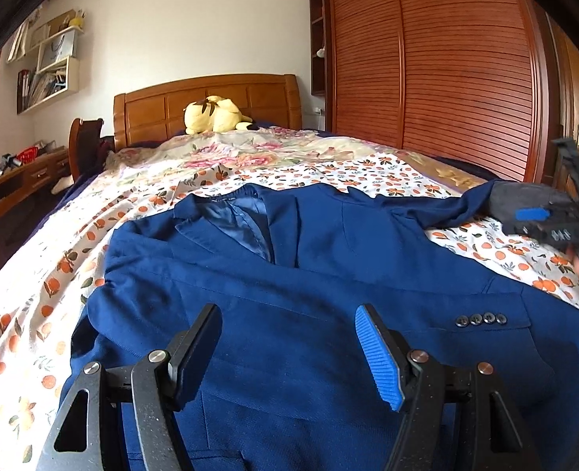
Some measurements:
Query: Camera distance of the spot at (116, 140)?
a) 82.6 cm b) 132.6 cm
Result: b)
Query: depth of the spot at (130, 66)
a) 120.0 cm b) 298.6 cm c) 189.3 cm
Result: a)
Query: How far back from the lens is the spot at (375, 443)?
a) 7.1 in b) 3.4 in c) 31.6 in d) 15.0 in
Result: b)
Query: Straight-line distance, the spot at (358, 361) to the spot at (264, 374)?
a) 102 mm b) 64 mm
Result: b)
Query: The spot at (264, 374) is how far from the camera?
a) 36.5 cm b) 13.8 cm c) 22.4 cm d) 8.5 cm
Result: b)
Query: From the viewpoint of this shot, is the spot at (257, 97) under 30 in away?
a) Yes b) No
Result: b)
